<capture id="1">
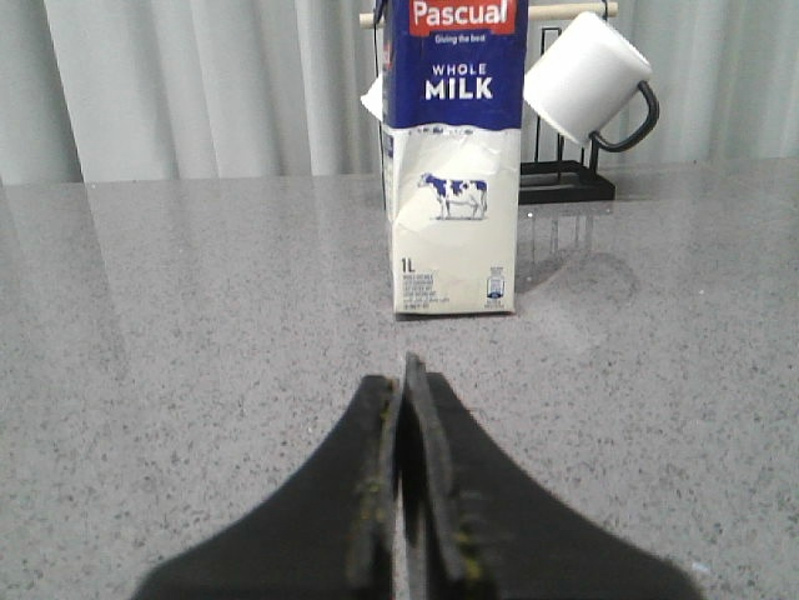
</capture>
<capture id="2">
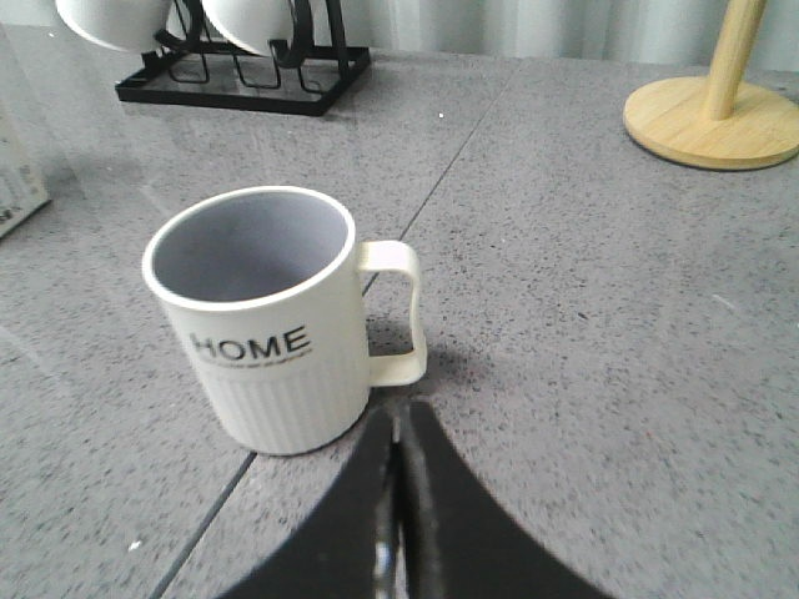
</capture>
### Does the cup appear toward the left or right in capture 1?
Right.

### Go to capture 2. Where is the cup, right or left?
Left.

